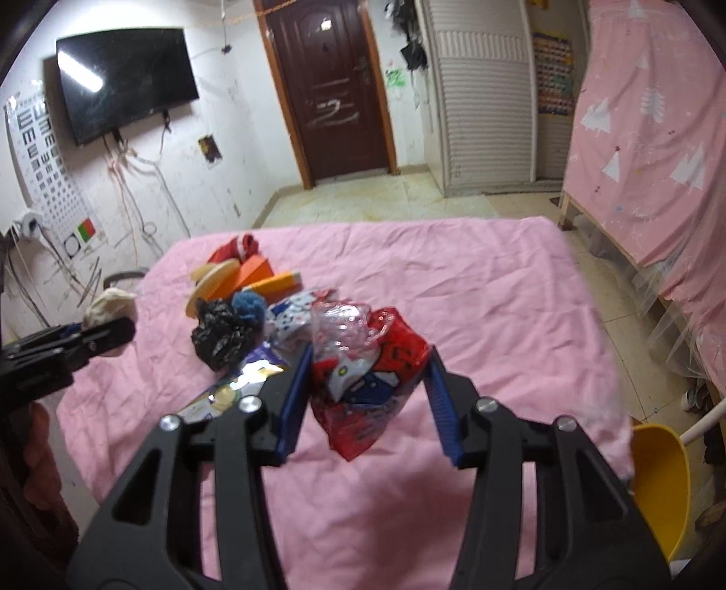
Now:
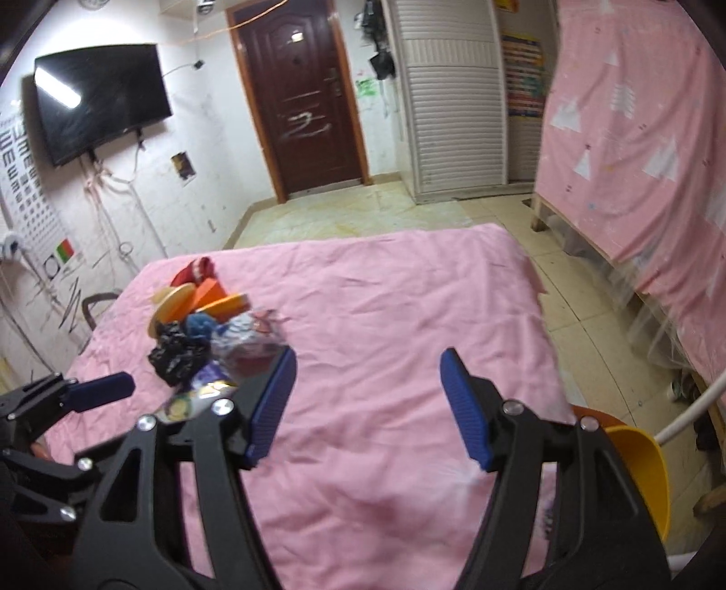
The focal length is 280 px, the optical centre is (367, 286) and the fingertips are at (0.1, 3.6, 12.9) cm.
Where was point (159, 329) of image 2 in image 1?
[202, 308]
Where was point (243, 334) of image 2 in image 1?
[305, 314]
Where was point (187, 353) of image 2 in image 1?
[235, 334]
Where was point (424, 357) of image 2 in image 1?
[496, 343]
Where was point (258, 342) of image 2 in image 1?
[319, 323]
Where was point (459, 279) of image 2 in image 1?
[523, 268]
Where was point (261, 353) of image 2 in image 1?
[321, 336]
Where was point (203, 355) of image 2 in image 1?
[252, 337]
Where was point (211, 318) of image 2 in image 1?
[260, 297]
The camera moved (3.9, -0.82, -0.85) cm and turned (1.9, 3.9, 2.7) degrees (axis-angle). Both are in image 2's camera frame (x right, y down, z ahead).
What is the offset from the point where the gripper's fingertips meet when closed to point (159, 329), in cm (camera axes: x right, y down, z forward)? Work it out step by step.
Match in image 1: (202, 308)
Lens distortion: too large to triangulate
Depth by eye ~ 19.1 cm
Right of the camera ~ -18.1 cm
Down from the camera ~ 3.8 cm
Offset = (right, down, depth) - fingertips = (-18.1, 3.8, 19.1) - (0.1, 3.6, 12.9) = (-18.2, 0.2, 6.2) cm
Would the fingertips close on that exact spot? no
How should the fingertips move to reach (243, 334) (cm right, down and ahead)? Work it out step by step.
Match in image 1: (305, 314)
Lens distortion: too large to triangulate
Depth by eye ~ 19.0 cm
Right of the camera ~ -9.2 cm
Down from the camera ~ 3.6 cm
Offset = (right, down, depth) - fingertips = (-9.2, 3.6, 19.0) - (0.1, 3.6, 12.9) = (-9.3, 0.0, 6.1) cm
Would the fingertips close on that exact spot? no
